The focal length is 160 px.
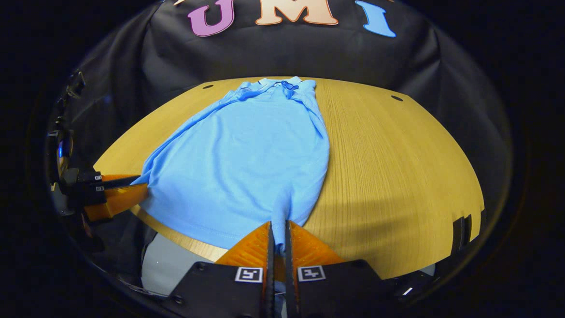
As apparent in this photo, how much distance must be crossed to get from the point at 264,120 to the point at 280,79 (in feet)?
1.394

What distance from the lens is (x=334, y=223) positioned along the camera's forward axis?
0.474 feet

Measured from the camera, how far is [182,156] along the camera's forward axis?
229 millimetres

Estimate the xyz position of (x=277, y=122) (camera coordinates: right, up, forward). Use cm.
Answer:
(-1.0, 8.1, 29.5)

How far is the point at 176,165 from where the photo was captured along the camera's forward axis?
212 mm

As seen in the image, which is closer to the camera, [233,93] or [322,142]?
[322,142]

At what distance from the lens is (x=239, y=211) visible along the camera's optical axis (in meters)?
0.158

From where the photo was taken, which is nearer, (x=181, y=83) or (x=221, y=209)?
(x=221, y=209)

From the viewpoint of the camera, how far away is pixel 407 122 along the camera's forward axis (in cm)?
32.2

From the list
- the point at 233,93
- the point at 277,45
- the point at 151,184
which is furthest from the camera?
the point at 277,45

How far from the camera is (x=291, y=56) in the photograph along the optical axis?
1.815ft

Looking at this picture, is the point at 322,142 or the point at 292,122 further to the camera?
the point at 292,122

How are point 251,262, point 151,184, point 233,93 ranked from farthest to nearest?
point 233,93
point 151,184
point 251,262

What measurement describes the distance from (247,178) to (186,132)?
212 mm

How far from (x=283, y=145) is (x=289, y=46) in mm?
608

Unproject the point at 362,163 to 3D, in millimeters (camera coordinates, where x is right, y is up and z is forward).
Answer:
(120, -7, 209)

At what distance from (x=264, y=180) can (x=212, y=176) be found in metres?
0.072

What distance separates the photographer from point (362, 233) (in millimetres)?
130

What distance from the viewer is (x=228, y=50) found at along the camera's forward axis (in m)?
0.539

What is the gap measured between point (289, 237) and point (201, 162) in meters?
0.182

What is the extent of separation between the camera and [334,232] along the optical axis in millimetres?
137

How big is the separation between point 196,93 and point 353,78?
0.720 meters

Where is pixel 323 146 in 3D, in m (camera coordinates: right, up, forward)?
(0.062, 0.021, 0.225)
